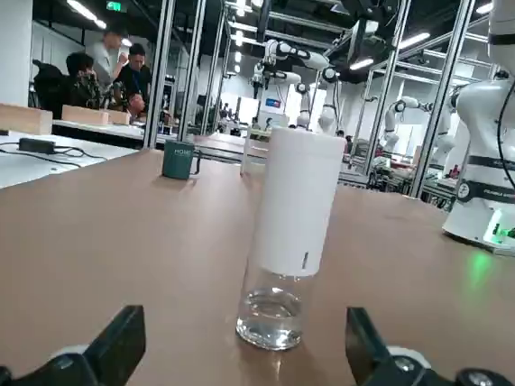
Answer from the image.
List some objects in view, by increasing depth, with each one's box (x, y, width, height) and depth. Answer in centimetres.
white cylindrical bottle: [236, 128, 109, 222], 25.3 cm
dark green mug: [162, 140, 40, 39], 93.6 cm
black power adapter: [18, 138, 38, 16], 98.7 cm
wooden box: [61, 106, 48, 19], 217.0 cm

